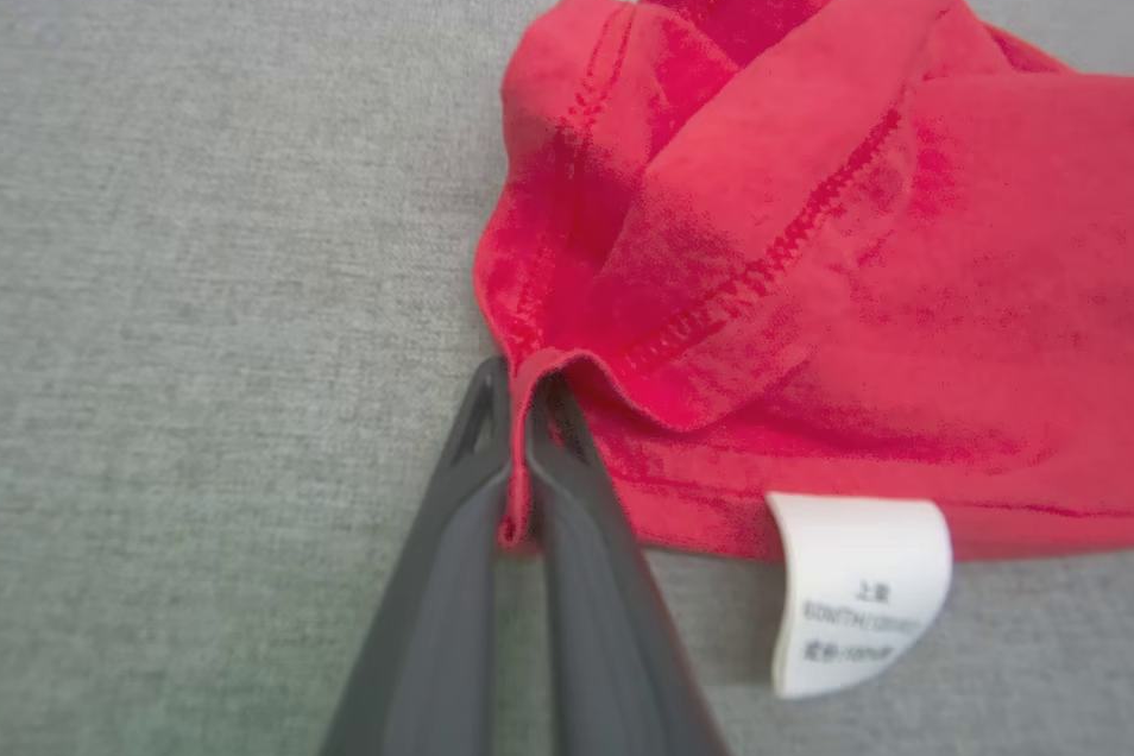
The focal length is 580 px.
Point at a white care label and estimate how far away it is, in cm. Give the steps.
Position in the image: (858, 591)
Edges: (859, 499), (863, 682)
Size in the image = sqrt((863 - 859)**2 + (682 - 499)**2) = 183 px
Real size ~ 2.7 cm
Depth = focal length * real size / size in the image = 580 * 2.7 / 183 = 8.6 cm
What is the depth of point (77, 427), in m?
0.093
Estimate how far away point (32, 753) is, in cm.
7.3
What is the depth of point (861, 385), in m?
0.107
